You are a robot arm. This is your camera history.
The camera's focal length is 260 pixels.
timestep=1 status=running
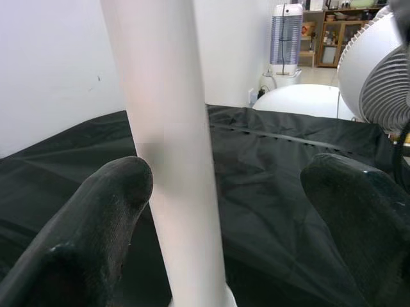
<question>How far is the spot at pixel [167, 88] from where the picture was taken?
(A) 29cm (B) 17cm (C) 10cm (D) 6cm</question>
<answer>(C)</answer>
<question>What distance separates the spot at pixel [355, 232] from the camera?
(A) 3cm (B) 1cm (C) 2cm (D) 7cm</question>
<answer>(D)</answer>
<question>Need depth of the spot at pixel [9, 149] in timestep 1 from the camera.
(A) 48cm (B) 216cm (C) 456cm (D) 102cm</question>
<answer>(A)</answer>
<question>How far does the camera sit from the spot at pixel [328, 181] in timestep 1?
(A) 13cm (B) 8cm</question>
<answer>(B)</answer>
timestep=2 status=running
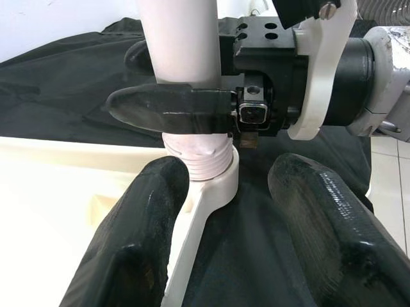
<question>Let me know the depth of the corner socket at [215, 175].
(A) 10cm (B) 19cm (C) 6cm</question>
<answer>(B)</answer>
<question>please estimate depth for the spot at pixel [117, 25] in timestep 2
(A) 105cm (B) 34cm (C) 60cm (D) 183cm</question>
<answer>(C)</answer>
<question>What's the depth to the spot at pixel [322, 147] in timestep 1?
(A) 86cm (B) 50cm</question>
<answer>(B)</answer>
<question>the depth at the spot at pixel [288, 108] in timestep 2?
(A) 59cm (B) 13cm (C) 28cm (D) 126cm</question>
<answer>(B)</answer>
